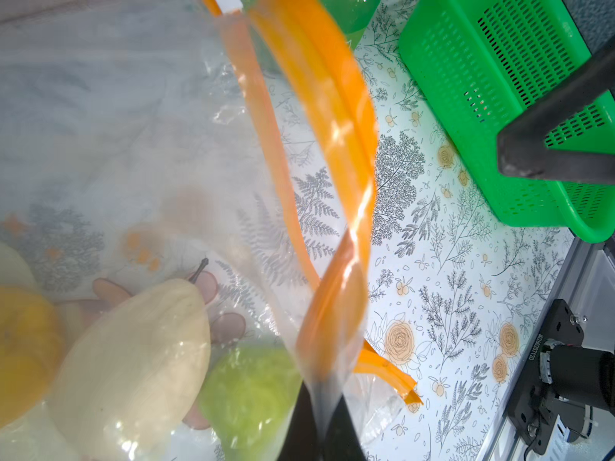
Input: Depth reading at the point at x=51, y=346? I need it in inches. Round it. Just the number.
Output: 6
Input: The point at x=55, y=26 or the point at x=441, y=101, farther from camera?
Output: point at x=441, y=101
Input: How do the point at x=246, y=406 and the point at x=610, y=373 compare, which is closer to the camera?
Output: point at x=246, y=406
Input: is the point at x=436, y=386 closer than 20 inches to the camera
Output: Yes
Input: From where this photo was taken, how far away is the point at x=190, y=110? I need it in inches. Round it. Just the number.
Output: 9
